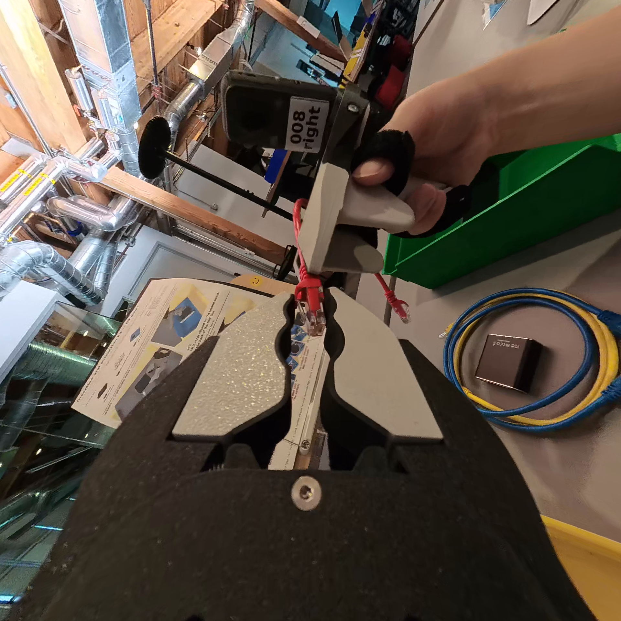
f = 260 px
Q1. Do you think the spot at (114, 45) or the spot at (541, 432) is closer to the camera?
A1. spot at (541, 432)

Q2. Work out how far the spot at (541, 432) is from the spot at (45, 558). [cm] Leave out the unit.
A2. 680

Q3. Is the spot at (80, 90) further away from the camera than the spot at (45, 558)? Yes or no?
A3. no

